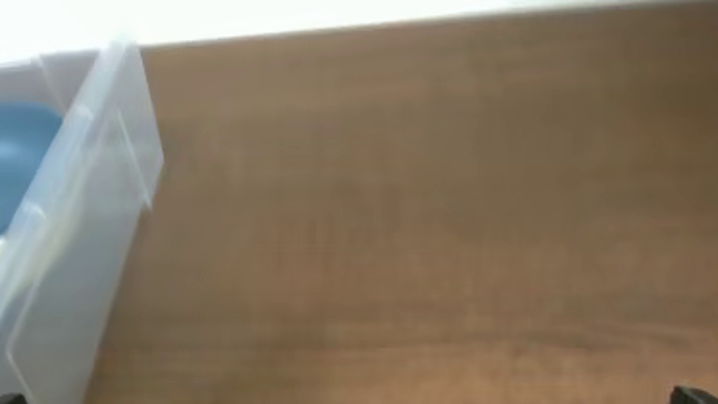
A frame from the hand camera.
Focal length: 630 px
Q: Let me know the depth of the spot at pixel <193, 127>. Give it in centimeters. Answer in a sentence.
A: The spot at pixel <193, 127> lies at roughly 56.4 cm from the camera.
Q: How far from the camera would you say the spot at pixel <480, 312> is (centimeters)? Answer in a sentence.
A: The camera is separated from the spot at pixel <480, 312> by 39.3 cm.
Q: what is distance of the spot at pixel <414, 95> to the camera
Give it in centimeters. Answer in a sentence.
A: The z-distance from the camera to the spot at pixel <414, 95> is 57.5 cm.
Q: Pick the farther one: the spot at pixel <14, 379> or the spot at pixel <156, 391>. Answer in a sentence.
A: Of the spot at pixel <14, 379> and the spot at pixel <156, 391>, the camera is farther from the spot at pixel <156, 391>.
